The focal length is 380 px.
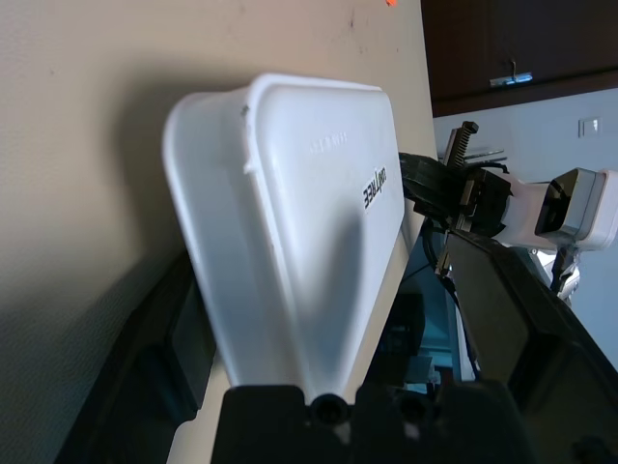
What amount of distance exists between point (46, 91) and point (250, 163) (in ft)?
0.150

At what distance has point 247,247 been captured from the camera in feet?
0.286

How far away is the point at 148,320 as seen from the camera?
0.087m

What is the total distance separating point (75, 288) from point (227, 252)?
0.116ft

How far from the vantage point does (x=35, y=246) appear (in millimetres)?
78

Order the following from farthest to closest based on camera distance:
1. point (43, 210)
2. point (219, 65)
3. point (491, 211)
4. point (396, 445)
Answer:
1. point (491, 211)
2. point (219, 65)
3. point (43, 210)
4. point (396, 445)

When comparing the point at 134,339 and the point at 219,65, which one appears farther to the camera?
the point at 219,65

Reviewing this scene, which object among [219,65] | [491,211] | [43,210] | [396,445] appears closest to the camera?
[396,445]

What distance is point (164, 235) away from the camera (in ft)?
0.363

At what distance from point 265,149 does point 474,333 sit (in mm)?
73

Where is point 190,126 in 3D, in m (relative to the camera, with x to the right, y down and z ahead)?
(-0.025, -0.023, 0.081)

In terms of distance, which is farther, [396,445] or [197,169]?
[197,169]

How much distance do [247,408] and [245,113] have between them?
0.182 feet

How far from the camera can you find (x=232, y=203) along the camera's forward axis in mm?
84

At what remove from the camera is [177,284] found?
0.321 ft

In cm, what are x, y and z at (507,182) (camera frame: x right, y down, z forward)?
(18.9, -5.0, 36.4)

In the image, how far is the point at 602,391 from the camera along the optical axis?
2.53 inches

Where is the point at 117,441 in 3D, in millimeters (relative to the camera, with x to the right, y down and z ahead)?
(-35, 37, 68)

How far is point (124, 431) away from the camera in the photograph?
0.070 metres

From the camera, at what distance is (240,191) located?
0.269 feet

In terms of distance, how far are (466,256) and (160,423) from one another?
91 millimetres

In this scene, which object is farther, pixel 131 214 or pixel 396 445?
pixel 131 214
